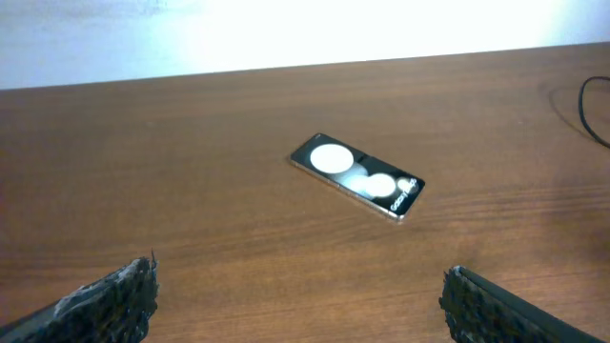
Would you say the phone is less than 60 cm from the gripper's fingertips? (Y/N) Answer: Y.
